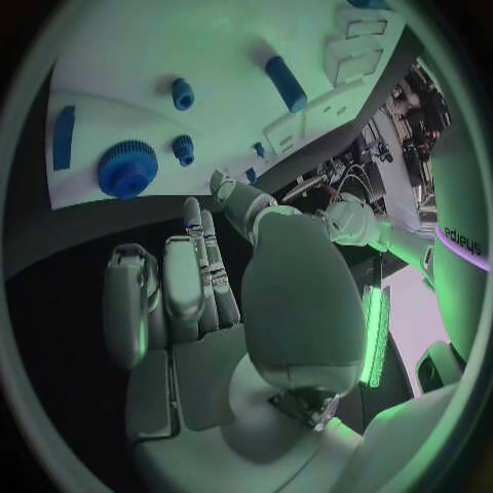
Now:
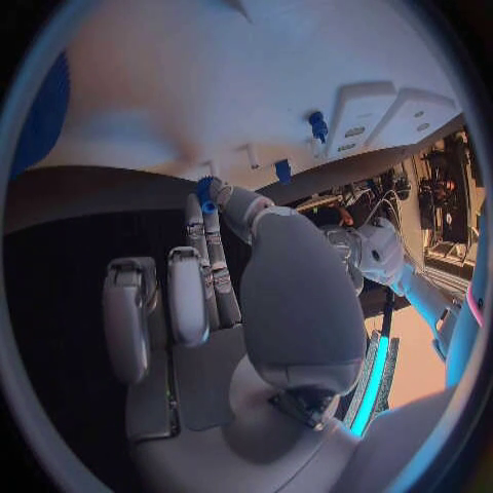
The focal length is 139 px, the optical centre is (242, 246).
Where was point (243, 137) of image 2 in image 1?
[221, 167]
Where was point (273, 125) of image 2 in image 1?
[235, 157]
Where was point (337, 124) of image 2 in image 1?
[271, 143]
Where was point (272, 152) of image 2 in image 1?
[240, 168]
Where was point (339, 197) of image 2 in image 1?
[323, 177]
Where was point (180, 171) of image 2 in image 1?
[189, 192]
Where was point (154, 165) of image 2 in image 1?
[175, 192]
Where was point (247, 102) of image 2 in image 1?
[218, 154]
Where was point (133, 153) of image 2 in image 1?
[166, 188]
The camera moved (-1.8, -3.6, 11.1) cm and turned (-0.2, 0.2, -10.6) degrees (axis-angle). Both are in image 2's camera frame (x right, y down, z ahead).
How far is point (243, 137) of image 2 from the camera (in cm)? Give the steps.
In image 1: (221, 167)
Lens distortion: too large to triangulate
Depth ≈ 11.1 cm
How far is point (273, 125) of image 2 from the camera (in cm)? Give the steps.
In image 1: (235, 157)
Lens distortion: too large to triangulate
Depth ≈ 10.3 cm
